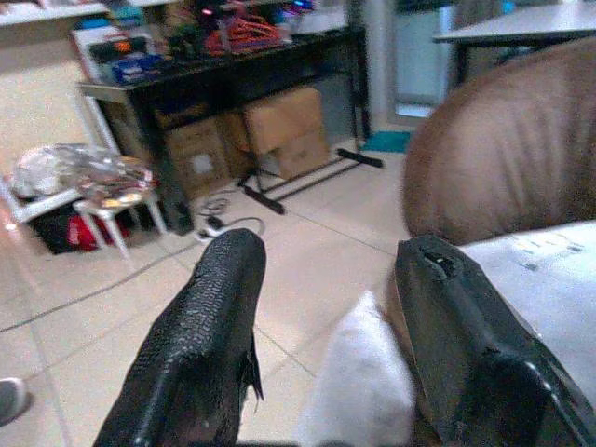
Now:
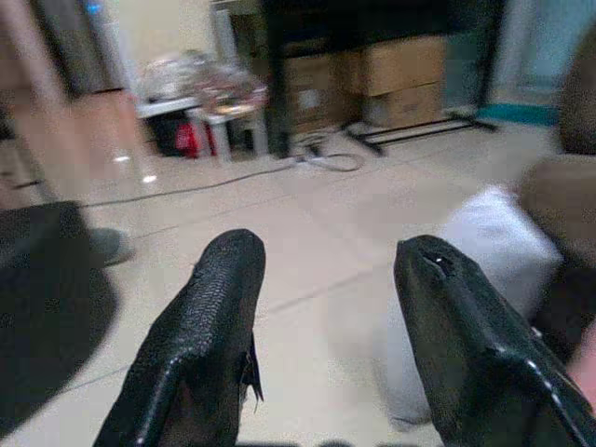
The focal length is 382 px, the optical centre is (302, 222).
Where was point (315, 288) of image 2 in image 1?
hidden
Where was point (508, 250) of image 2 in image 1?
[383, 388]
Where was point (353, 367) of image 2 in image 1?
out of view
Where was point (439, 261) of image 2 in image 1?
on the gripper
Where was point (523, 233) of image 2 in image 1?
[393, 367]
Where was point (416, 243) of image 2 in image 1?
on the gripper
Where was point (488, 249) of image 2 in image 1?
[368, 386]
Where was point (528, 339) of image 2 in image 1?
on the gripper
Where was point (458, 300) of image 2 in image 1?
on the gripper
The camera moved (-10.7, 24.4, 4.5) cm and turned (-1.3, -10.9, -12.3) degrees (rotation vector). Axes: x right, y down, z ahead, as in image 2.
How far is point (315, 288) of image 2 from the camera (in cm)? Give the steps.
Match in image 1: hidden, so can't triangulate
Depth by eye: about 103.7 cm
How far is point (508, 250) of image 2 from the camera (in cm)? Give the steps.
Match in image 1: (383, 388)
Lens distortion: small
With the camera's turn undone = (383, 388) rotated by (1.3, 10.9, 12.3) degrees = (422, 408)
Disparity in y = 408 - 250 = 158 px
Pixels from centre = 408 - 222 = 186 px
Depth = (focal length * move down - pixels from centre * move ahead) / disparity = (382 * 24.4 - 186 * 4.5) / 158 = (9320.8 - 837) / 158 = 8483.8 / 158 = 53.7 cm
